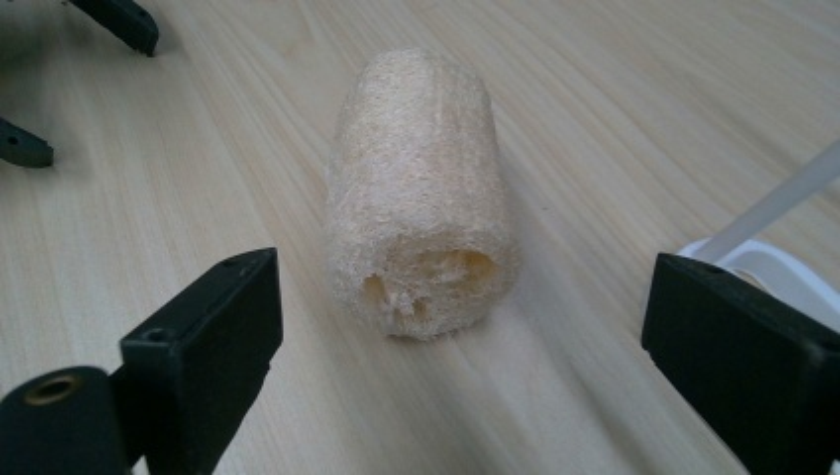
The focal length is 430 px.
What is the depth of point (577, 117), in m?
0.218
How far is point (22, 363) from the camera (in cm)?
15.9
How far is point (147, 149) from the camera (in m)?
0.209
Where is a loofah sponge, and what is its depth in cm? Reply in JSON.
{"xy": [422, 189], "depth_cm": 12.2}
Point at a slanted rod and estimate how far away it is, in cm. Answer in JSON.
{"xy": [779, 202], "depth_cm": 12.4}
